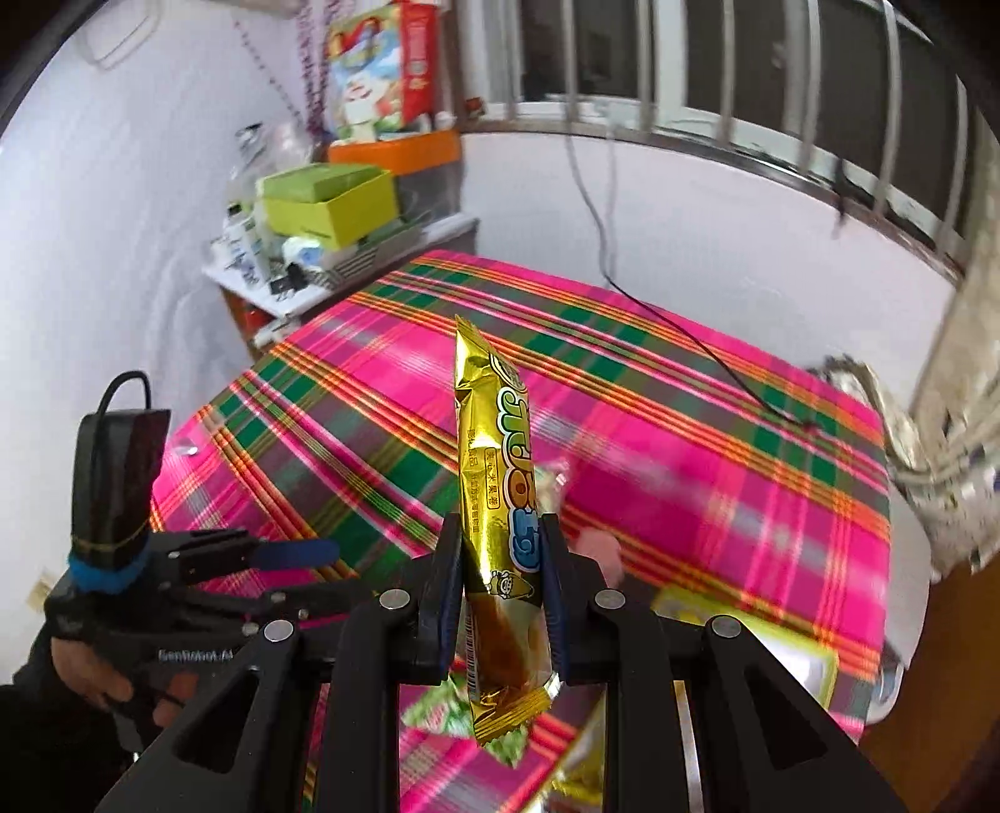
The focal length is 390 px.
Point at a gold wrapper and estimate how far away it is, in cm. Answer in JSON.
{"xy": [512, 678], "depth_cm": 8.9}
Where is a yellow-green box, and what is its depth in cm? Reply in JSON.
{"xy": [338, 221], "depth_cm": 51.9}
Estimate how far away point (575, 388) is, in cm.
37.2
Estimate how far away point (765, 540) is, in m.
0.247
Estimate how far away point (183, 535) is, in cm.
17.1
